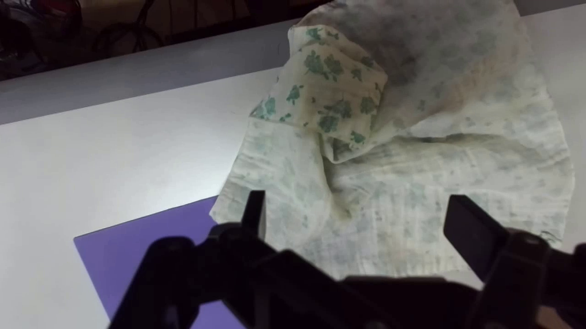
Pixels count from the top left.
Seen from the camera, the spot at pixel 392,245 lies at a depth of 11.6 in.
The camera sees the spot at pixel 111,161 at a depth of 11.1 in.
The spot at pixel 278,131 has a depth from the camera of 9.9 in.
Looking through the camera, the spot at pixel 299,148 is about 9.6 in away.
